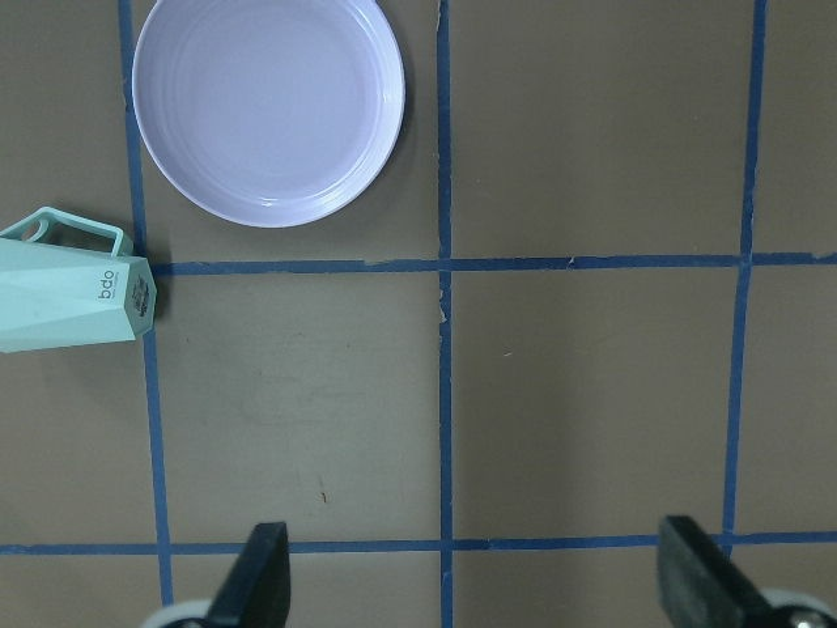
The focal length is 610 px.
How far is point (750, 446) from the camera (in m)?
0.51
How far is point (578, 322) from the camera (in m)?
0.49
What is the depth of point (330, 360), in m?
0.50
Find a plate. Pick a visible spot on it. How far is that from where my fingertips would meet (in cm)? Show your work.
Where the fingertips would meet: at (469, 534), depth ~ 16.0 cm
Plate: at (268, 101), depth ~ 46.5 cm
Ahead = object depth - fingertip depth = 46.5 - 16.0 = 30.5 cm
Right of the fingertips ~ -13.0 cm
Down from the fingertips ~ -22.2 cm
Straight-line distance = sqrt(ahead**2 + right**2 + down**2) = sqrt(30.5**2 + (-13.0)**2 + (-22.2)**2) = 39.9 cm
